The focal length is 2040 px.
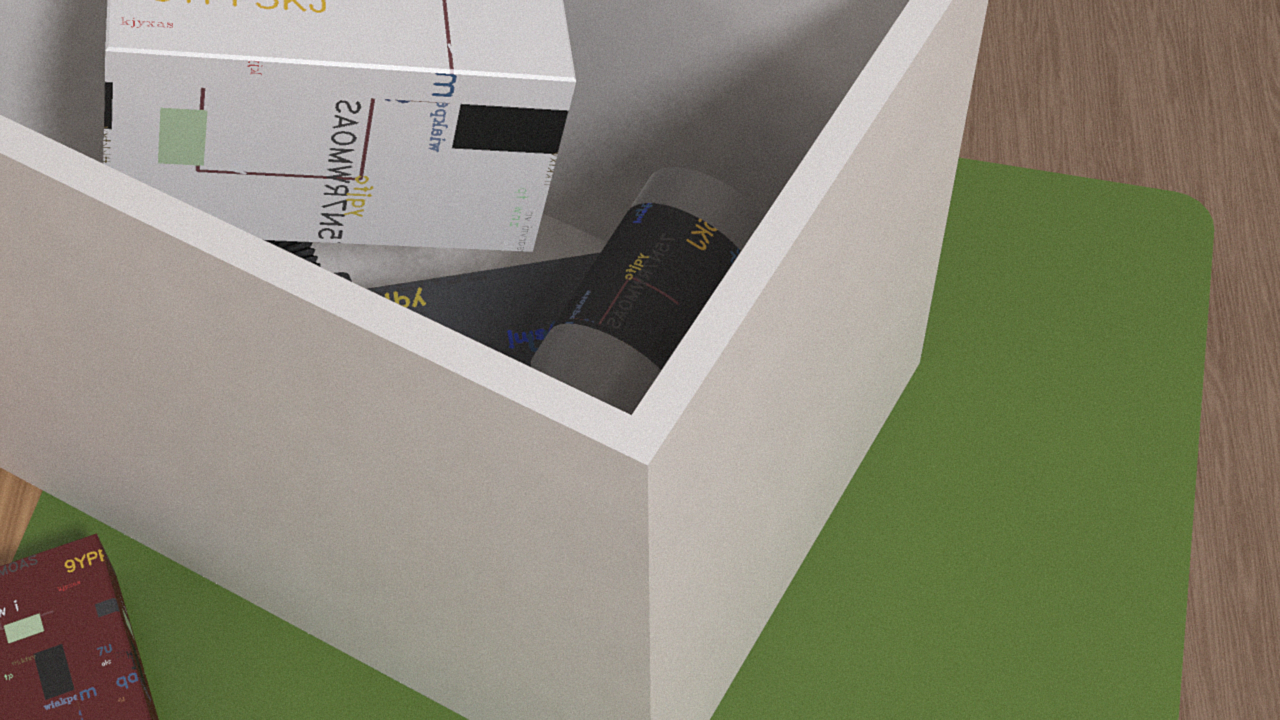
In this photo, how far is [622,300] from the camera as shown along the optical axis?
2.004ft

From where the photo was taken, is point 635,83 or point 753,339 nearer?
point 753,339

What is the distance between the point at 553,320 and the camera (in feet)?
2.18

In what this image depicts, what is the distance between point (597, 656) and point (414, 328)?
0.13 m

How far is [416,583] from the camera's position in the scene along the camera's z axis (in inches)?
23.68

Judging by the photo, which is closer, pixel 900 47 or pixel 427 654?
pixel 900 47

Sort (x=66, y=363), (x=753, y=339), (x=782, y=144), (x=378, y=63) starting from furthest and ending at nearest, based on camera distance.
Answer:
(x=782, y=144)
(x=66, y=363)
(x=378, y=63)
(x=753, y=339)

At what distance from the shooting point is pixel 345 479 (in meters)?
0.57

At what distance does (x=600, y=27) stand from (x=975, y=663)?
0.25 metres

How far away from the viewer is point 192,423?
59.7 centimetres

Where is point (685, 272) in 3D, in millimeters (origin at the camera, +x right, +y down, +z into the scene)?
(14, -26, 617)

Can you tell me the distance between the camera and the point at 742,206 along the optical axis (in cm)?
62.9

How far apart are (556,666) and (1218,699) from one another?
1.18 m

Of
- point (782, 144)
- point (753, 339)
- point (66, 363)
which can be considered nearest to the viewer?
point (753, 339)

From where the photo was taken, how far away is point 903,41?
54.0 cm

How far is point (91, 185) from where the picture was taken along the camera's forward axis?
0.52 metres

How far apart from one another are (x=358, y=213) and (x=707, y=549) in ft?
0.50

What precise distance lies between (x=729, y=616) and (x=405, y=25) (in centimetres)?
20.3

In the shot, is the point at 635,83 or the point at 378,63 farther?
the point at 635,83

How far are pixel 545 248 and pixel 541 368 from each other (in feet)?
0.55

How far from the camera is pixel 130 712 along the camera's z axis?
2.103 ft

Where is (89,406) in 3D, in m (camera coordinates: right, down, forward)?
(-0.170, 0.014, 0.631)

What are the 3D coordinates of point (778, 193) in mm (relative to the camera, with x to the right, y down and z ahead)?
(47, -57, 696)
